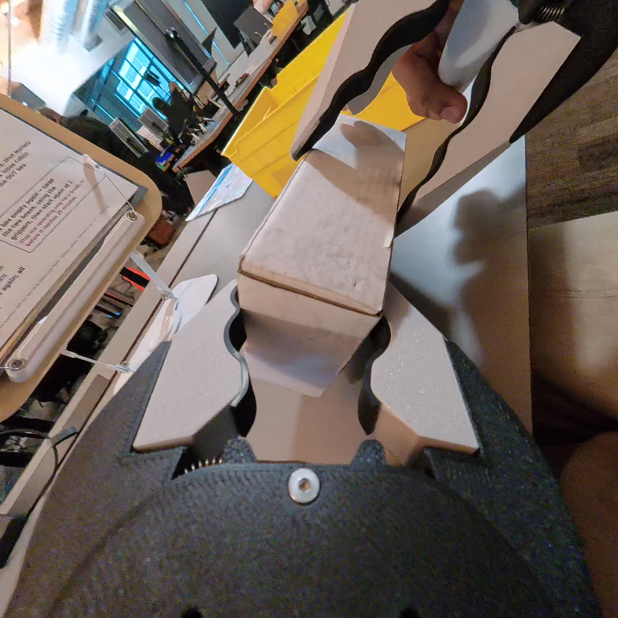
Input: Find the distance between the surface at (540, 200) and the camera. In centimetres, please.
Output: 92.4 cm
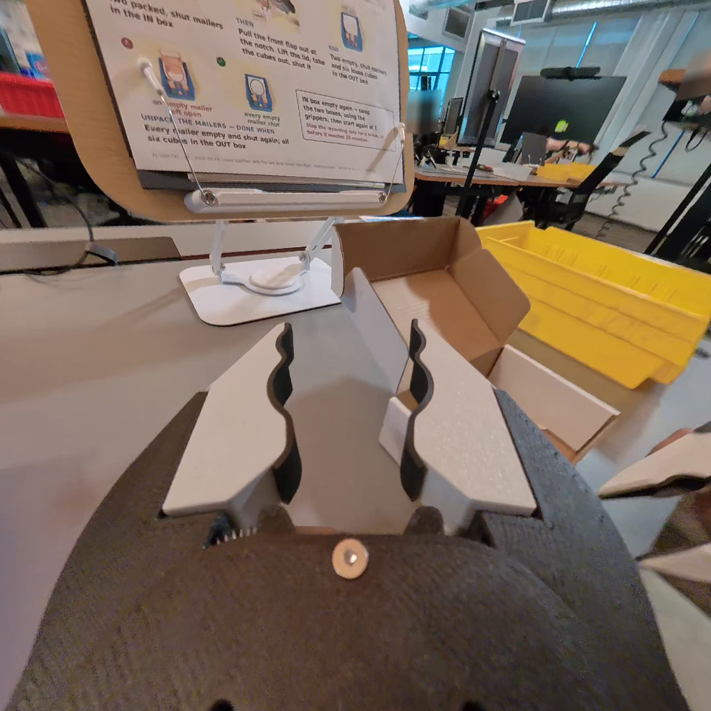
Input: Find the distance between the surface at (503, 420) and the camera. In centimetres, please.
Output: 8.2 cm
